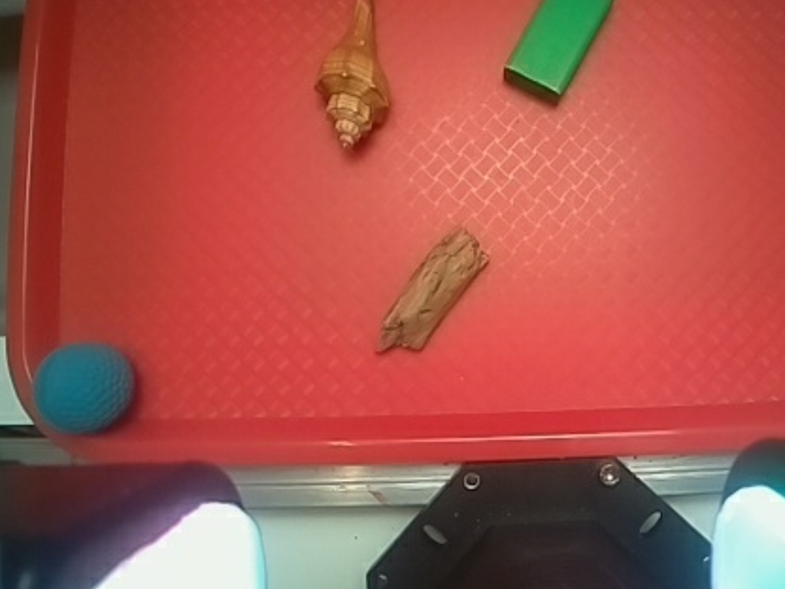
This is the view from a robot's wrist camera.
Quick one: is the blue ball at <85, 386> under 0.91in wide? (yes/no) No.
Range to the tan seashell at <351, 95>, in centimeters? 28cm.
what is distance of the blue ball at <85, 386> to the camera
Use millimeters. 269mm.
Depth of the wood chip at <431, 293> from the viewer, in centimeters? 28cm.
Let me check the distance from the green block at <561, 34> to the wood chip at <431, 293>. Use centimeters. 13cm.
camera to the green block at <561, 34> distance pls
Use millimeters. 288mm.
